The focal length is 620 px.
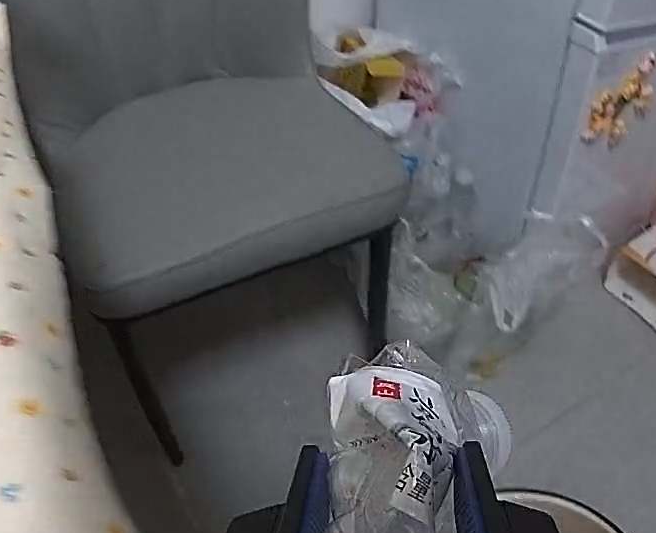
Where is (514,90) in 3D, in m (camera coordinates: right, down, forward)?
(0.308, -0.300, 0.973)

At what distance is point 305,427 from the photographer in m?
1.00

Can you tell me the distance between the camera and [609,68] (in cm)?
82.8

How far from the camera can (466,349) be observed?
1011 millimetres

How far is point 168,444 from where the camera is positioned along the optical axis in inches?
35.83

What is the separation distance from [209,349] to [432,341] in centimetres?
40.6

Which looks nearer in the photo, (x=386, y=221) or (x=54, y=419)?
(x=54, y=419)

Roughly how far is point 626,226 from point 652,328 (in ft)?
0.74

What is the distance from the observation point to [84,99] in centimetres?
84.7

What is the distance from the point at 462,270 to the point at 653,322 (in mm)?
449

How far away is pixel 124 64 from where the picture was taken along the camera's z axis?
0.87m

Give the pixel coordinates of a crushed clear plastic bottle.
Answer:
(388,488)

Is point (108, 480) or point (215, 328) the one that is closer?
point (108, 480)

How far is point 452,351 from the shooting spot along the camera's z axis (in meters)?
1.02

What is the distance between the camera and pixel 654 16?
2.656 ft

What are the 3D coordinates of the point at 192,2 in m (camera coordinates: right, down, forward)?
(-0.213, -0.405, 0.869)

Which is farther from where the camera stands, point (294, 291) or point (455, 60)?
point (294, 291)

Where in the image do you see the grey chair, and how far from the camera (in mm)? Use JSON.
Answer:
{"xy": [208, 68], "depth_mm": 944}

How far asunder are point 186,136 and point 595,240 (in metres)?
0.61
